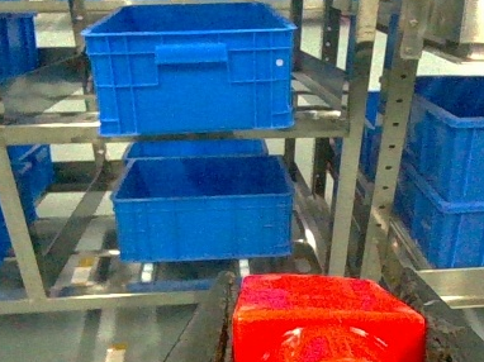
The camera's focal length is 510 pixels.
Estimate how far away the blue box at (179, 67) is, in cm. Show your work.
Actual size ≈ 30.8 cm
Edge pixels: (93, 72), (292, 62)
Apparent size = sqrt((292 - 93)^2 + (72 - 62)^2) = 199 px
Distance from the camera = focal length * actual size / apparent size = 510 * 30.8 / 199 = 78.9 cm
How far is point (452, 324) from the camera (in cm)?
7.9
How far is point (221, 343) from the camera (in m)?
0.075
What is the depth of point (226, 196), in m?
1.177
